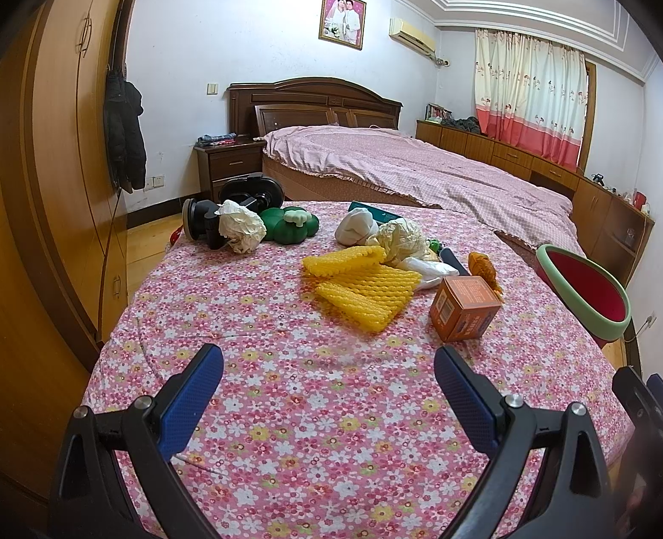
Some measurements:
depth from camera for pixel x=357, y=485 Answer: About 11.6cm from the camera.
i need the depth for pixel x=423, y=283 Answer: I'd estimate 26.5cm.
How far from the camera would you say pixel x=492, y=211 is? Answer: 79.4cm.
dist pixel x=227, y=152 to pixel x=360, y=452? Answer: Roughly 178.8cm in a straight line.
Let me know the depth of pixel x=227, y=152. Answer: About 151.7cm.
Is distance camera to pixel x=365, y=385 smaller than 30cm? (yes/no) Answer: Yes.
